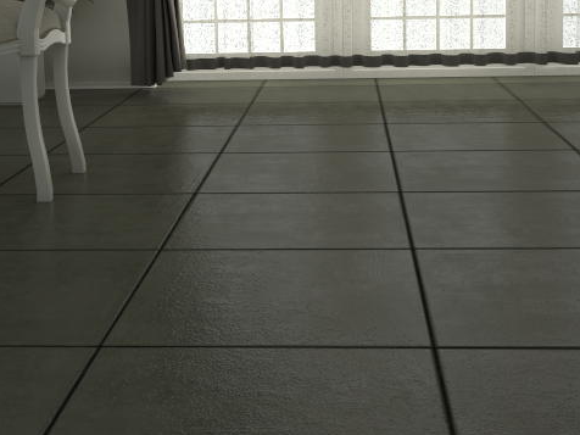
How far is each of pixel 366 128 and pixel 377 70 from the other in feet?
5.25

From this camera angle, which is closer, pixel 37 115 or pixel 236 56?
pixel 37 115

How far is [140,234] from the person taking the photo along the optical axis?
2.67 m

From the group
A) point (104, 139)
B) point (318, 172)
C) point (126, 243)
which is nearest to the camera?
point (126, 243)

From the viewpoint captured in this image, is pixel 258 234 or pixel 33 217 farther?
pixel 33 217

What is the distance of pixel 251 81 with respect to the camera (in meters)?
5.68

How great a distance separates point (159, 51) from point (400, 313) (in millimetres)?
3285

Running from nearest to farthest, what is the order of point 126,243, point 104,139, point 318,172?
1. point 126,243
2. point 318,172
3. point 104,139

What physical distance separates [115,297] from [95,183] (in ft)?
3.67

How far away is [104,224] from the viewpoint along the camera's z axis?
277cm

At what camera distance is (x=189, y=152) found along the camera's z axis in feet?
12.2

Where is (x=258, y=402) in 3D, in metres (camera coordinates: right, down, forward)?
(-0.05, 0.28, 1.70)

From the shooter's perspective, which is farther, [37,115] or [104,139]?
[104,139]

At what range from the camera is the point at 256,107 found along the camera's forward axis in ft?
15.5

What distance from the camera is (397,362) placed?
1.85 meters

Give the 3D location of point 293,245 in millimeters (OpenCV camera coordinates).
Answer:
(7, 64, 2552)

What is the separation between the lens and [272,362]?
1855 mm

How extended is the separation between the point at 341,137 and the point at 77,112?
1.35 metres

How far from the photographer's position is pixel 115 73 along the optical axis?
5498 mm

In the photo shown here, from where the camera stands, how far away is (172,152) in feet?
12.2

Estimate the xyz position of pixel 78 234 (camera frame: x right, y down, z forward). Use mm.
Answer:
(-525, 42, 2685)

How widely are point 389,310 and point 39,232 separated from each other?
1.03 meters

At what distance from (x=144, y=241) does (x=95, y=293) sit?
0.39 m
